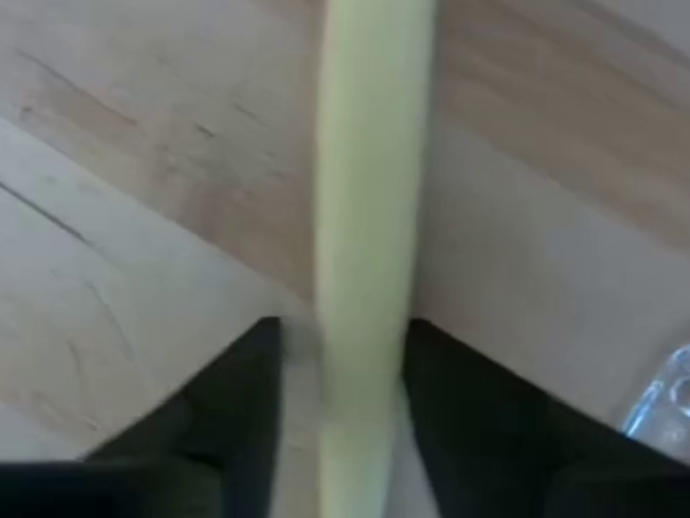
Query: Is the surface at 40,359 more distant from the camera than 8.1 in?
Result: no
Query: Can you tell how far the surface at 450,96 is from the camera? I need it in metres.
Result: Roughly 0.105 m from the viewpoint.
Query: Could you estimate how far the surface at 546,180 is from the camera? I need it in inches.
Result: That's 4.2 in.
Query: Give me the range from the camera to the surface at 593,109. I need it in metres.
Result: Somewhere near 0.107 m.
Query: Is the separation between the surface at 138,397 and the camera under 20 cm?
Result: yes
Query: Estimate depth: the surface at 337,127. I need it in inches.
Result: Close to 3.9 in.
